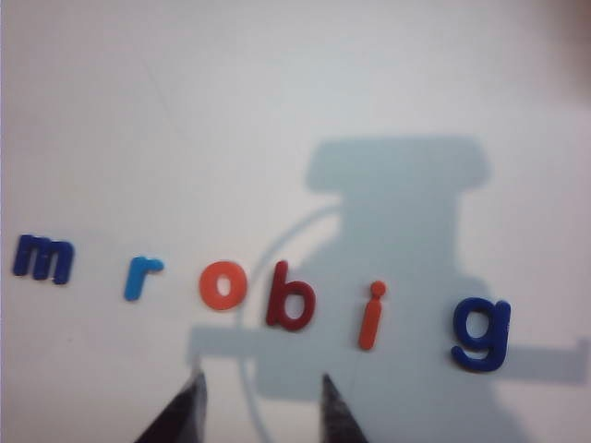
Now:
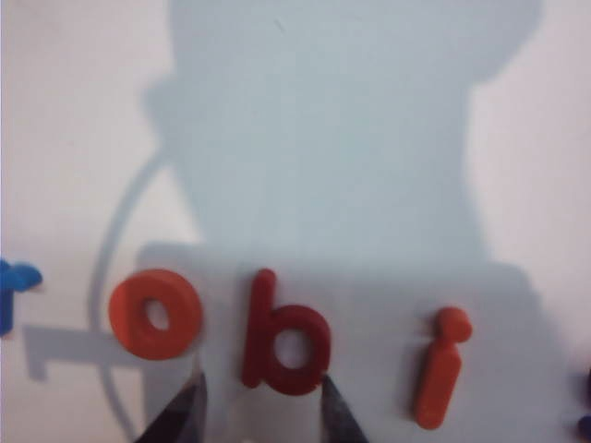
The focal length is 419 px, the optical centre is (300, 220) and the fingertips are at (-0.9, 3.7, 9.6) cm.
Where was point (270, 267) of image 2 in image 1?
[285, 259]
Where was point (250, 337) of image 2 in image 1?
[272, 297]
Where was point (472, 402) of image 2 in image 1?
[390, 337]
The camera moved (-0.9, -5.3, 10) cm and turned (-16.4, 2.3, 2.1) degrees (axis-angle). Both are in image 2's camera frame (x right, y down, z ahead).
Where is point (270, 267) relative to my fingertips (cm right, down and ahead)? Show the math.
Match in image 1: (285, 259)
Lens distortion: small
Corrected for the turn = (285, 259) rotated by (16.4, -2.3, -2.1) degrees = (267, 139)
Disparity in y = 139 - 267 = -128 px
Pixels from centre = 139 - 220 = -81 px
Depth = (focal length * move down - pixels from centre * move ahead) / disparity = (419 * (-5.3) - (-81) * 10) / (-128) = (-2220.7 - (-810)) / (-128) = -1410.7 / (-128) = 11.0 cm
Right of the camera = (x - centre x) * depth / focal length = (270 - 300) * 11.0 / 419 = -0.8 cm
Down from the camera = (y - centre y) * depth / focal length = (267 - 220) * 11.0 / 419 = 1.2 cm
Offset = (right, down, depth) - fingertips = (-0.8, 1.2, 11.0) - (-0.9, 3.7, 9.6) = (0.1, -2.5, 1.4) cm
If I closed now, would that point be between the fingertips? no
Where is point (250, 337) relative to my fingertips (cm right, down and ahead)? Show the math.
Match in image 1: (272, 297)
Lens distortion: small
Corrected for the turn = (272, 297) rotated by (16.4, -2.3, -2.1) degrees = (256, 177)
Disparity in y = 177 - 337 = -160 px
Pixels from centre = 177 - 220 = -43 px
Depth = (focal length * move down - pixels from centre * move ahead) / disparity = (419 * (-5.3) - (-43) * 10) / (-160) = (-2220.7 - (-430)) / (-160) = -1790.7 / (-160) = 11.2 cm
Right of the camera = (x - centre x) * depth / focal length = (250 - 300) * 11.2 / 419 = -1.3 cm
Down from the camera = (y - centre y) * depth / focal length = (337 - 220) * 11.2 / 419 = 3.1 cm
Offset = (right, down, depth) - fingertips = (-1.3, 3.1, 11.2) - (-0.9, 3.7, 9.6) = (-0.4, -0.6, 1.6) cm
If I closed now, would that point be between the fingertips? no
